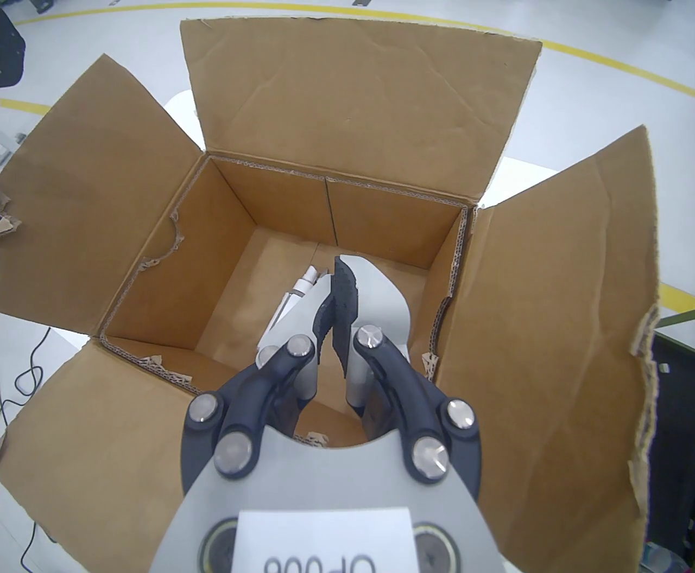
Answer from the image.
**Question:** How far back from the lens is pixel [99, 240] (metres)? A rough figure will do. Digits only.
**Answer:** 0.23

**Question:** If I'm looking through this camera, how far away is pixel [240, 365] (metres)? A rough figure will do. Digits only.
**Answer:** 0.36

**Question:** Is pixel [481, 27] located more distant from the camera compared to pixel [562, 356]?
**Answer:** yes

**Question:** is the camera less than 0.3 metres away from pixel [428, 58]
**Answer:** yes

**Question:** How far from pixel [99, 240] is pixel [481, 27] (metres)? A rough figure will do. Digits only.
**Answer:** 2.39

